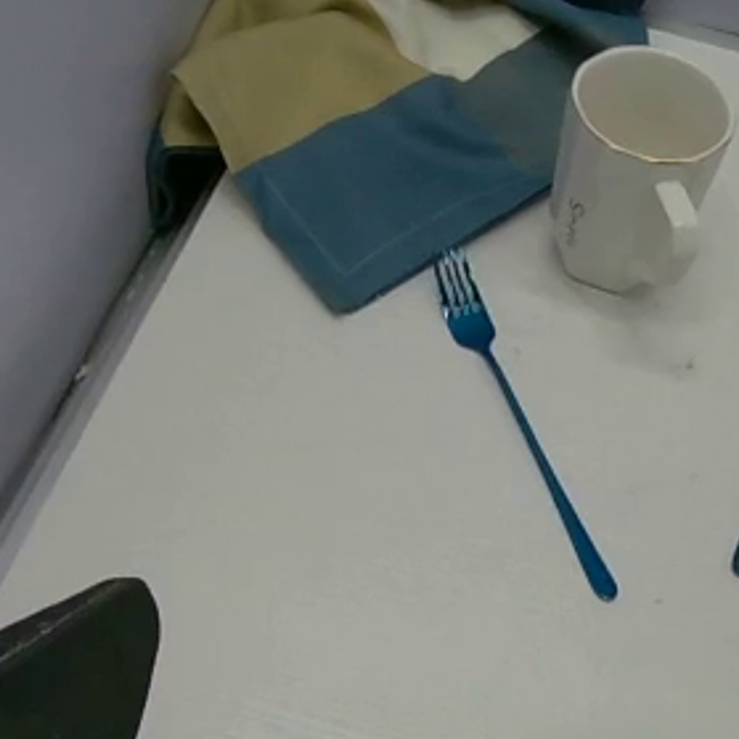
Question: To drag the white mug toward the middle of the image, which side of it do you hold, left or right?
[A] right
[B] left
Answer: B

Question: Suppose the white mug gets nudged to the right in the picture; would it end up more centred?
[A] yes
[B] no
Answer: B

